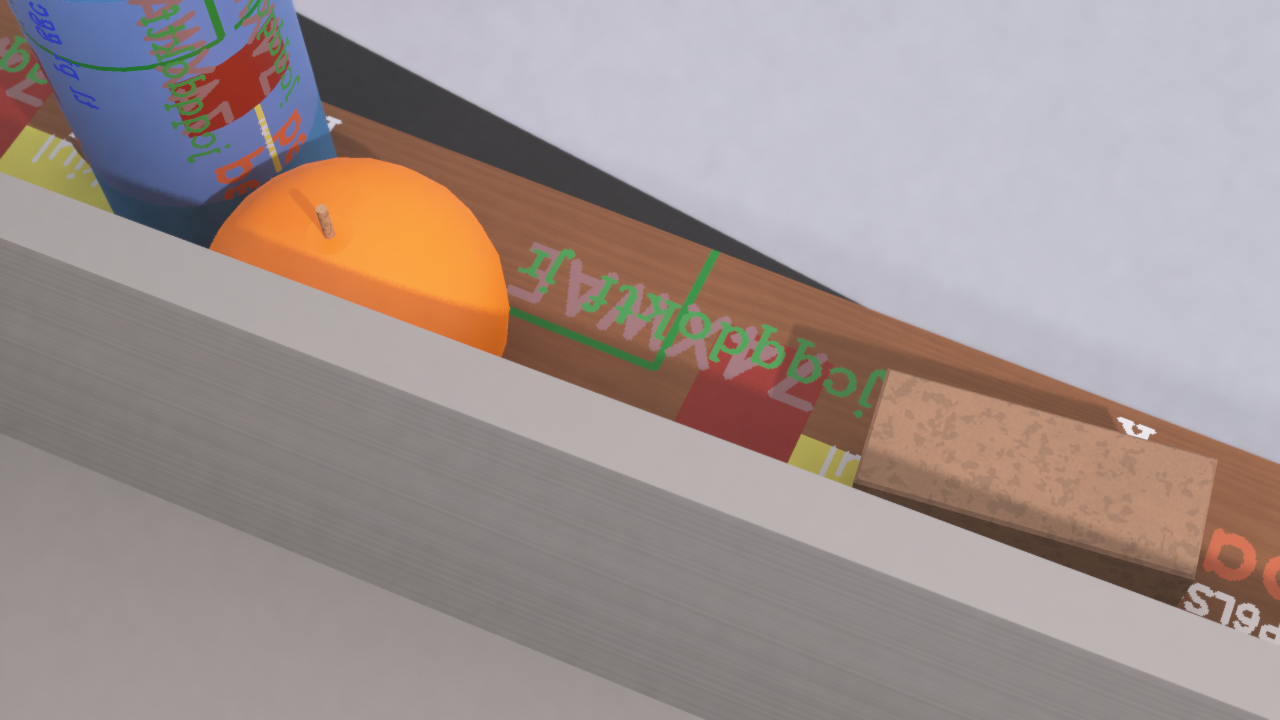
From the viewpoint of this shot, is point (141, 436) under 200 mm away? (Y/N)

N

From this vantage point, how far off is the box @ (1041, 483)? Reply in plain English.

The depth is 389 mm.

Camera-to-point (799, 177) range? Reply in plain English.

Close to 1536 mm.

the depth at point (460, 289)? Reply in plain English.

Somewhere near 399 mm.

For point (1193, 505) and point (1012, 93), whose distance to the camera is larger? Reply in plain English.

My answer is point (1012, 93).

